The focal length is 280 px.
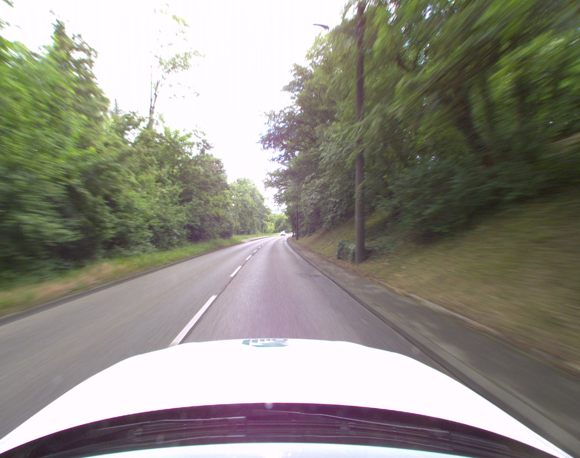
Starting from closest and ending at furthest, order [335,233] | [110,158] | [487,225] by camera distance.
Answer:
[487,225], [110,158], [335,233]

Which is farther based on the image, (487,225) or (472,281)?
(487,225)

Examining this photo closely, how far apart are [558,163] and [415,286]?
4.48 m

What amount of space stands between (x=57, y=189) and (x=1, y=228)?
1518 mm

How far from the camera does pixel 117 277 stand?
8.47 metres

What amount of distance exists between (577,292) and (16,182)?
10.9 metres

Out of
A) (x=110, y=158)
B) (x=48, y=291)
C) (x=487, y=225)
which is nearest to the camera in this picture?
(x=48, y=291)

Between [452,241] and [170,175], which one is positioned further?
[170,175]

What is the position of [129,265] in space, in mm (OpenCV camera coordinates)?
(-6037, 1352, 9895)

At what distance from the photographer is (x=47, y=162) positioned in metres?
6.28

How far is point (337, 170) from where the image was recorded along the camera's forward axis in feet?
53.3

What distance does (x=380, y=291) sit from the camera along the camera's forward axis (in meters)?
6.77

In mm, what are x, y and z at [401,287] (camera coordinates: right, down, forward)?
(2664, 1413, 7173)

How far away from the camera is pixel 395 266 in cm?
910

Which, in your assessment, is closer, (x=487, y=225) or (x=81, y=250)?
(x=487, y=225)

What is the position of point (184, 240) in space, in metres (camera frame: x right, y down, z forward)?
(-7.58, 0.80, 19.18)

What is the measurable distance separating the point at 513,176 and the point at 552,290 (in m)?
4.29

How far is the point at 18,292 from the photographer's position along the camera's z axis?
5.70 meters

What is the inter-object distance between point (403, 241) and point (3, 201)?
38.0ft

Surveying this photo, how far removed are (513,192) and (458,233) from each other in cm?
150

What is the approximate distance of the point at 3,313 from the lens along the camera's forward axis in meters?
4.57

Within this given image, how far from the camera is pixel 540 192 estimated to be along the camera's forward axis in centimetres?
756

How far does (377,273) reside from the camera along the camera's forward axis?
905cm
